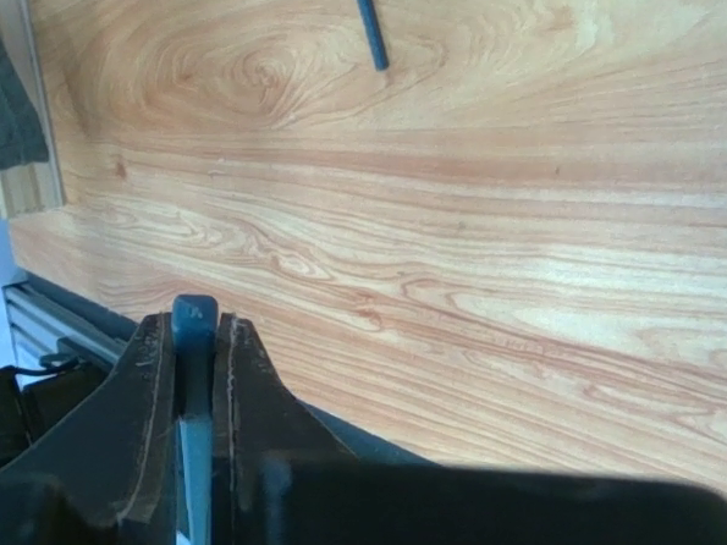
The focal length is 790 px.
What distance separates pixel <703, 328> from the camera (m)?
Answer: Its depth is about 0.241 m.
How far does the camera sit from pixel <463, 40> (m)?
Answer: That's 0.276 m.
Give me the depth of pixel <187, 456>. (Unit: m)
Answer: Maybe 0.119 m.
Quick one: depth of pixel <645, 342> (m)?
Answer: Looks like 0.256 m.
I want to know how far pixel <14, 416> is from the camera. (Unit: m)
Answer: Estimated at 0.567 m.
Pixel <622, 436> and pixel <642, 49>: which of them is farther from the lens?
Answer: That would be pixel <622, 436>.
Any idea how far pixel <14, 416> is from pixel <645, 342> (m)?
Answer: It comes to 0.474 m.
